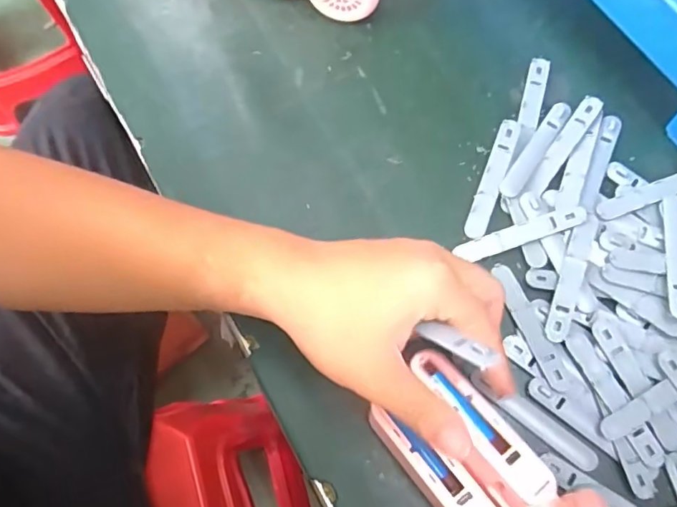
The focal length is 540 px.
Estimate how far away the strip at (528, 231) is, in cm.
37.7
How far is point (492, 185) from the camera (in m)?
0.39
